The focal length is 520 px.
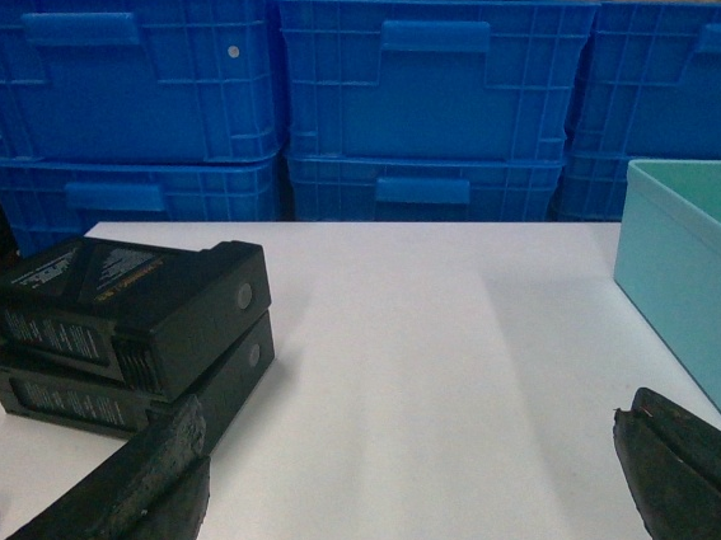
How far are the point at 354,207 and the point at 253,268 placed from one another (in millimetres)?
314

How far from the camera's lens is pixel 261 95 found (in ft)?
1.73

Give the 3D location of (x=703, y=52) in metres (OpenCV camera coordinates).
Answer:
(0.353, -0.224, 0.524)

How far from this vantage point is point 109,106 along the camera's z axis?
520mm

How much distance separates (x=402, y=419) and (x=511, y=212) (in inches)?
14.25

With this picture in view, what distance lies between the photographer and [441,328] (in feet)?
1.26

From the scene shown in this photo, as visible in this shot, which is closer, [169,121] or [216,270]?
[216,270]

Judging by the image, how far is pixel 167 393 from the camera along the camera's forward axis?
0.24m

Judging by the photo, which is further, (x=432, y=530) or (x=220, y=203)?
(x=220, y=203)

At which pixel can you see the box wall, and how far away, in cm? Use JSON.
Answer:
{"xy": [698, 275], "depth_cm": 31.4}

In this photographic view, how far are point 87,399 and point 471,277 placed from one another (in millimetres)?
306

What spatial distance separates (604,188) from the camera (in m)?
0.60

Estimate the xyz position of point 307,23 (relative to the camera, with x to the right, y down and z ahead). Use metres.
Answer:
(-0.052, -0.241, 0.509)

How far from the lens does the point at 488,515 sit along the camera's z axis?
0.24 m

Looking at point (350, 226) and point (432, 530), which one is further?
point (350, 226)

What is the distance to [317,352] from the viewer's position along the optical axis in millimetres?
360

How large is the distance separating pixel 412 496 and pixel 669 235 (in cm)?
24.9

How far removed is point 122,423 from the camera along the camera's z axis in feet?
0.90
